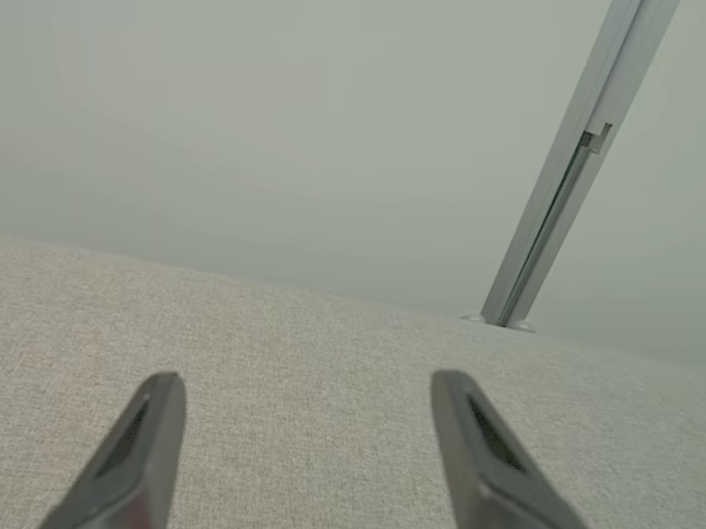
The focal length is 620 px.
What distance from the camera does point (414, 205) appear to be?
743 millimetres

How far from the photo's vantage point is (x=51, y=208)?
0.70 metres

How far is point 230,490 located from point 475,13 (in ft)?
1.84

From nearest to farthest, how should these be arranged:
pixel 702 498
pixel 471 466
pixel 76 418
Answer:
pixel 471 466, pixel 76 418, pixel 702 498

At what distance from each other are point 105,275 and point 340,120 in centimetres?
35.1

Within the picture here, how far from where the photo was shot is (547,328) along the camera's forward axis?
850 millimetres

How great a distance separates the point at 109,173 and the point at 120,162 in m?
0.02

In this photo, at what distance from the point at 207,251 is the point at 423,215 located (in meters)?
0.26

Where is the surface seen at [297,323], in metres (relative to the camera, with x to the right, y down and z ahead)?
(-0.037, 0.040, 0.414)

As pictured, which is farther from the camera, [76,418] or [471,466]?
[76,418]

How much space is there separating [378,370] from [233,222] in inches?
15.67

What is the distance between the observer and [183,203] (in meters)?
0.71

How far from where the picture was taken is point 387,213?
2.441ft

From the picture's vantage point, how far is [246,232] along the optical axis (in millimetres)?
734

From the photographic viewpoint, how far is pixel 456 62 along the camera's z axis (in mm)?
678

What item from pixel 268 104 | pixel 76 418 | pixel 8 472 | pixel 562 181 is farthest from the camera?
pixel 562 181

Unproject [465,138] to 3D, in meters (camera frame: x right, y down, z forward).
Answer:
(0.125, -0.140, 0.716)

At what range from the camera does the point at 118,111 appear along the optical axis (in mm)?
659

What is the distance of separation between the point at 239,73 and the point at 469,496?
0.63 m

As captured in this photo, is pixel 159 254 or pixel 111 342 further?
pixel 159 254

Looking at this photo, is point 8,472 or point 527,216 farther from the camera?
point 527,216

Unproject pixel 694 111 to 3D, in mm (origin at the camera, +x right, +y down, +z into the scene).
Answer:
(387, -173, 734)

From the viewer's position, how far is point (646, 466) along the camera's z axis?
1.168 ft
